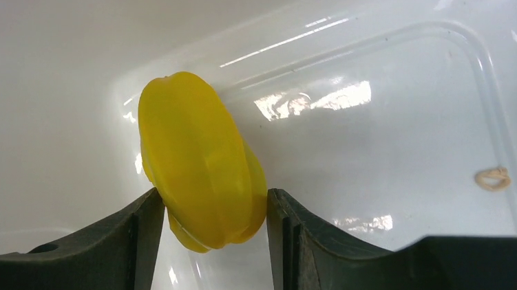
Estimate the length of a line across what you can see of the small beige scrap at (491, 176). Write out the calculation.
Actual span ≈ 1.3 cm
Edge pixels: (490, 168), (495, 191)
Span in the image = √((495 - 490)² + (191 - 168)²) = 24 px
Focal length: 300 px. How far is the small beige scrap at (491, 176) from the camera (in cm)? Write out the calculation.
Depth = focal length × actual span / span in the image = 300 × 1.3 / 24 = 16.2 cm
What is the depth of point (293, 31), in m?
0.177
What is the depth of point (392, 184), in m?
0.174
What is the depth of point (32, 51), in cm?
13.8
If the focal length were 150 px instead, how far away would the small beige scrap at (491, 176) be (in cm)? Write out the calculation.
Depth = focal length × actual span / span in the image = 150 × 1.3 / 24 = 8.1 cm
